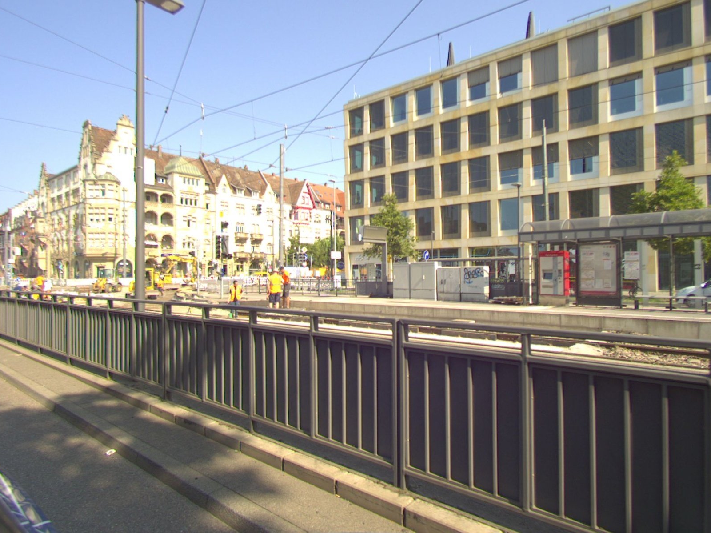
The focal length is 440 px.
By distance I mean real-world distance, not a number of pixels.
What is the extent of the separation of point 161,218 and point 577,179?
6275cm

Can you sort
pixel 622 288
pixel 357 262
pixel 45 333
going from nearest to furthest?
pixel 45 333 < pixel 622 288 < pixel 357 262

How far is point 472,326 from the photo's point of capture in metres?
12.7

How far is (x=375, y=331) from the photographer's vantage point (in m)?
12.7

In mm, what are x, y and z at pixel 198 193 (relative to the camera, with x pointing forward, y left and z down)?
(75652, 26652, -12142)

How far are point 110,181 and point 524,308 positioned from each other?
67999 millimetres

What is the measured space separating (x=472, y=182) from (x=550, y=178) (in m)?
6.40

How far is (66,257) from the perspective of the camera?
2897 inches

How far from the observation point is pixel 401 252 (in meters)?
34.3

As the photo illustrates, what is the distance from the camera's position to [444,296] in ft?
63.0

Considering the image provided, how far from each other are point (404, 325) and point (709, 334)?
7675mm

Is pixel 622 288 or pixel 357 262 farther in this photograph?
pixel 357 262

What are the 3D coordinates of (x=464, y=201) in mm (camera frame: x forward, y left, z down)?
(38249, -9420, -5456)

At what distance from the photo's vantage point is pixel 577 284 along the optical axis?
51.5ft

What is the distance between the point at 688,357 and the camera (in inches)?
323

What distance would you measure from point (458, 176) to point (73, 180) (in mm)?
64225

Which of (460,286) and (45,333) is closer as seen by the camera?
(45,333)

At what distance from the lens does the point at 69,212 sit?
72706 mm

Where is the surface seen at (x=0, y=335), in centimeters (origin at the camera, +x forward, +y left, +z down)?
(905, 722, 136)

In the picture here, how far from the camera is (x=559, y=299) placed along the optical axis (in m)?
15.7

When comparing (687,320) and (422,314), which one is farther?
(422,314)

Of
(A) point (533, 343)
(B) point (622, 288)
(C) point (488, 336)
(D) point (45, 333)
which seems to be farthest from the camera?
(B) point (622, 288)

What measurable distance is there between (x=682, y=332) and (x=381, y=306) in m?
8.85
